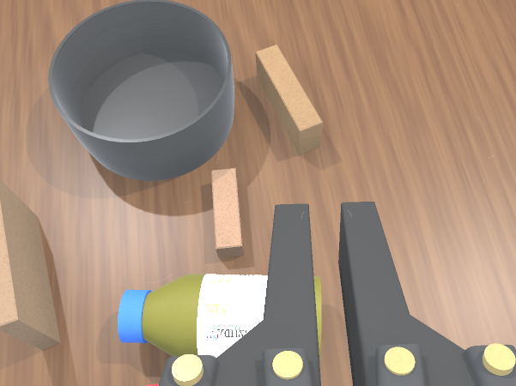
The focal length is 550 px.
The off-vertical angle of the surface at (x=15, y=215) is 0°.
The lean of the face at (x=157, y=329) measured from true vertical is 45°.
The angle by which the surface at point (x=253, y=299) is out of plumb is 80°.
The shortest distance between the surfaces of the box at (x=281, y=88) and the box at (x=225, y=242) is 4.8 cm.
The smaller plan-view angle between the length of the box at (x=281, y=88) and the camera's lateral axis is 66°.
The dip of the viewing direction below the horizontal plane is 64°.
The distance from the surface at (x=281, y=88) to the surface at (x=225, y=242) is 11.6 cm.
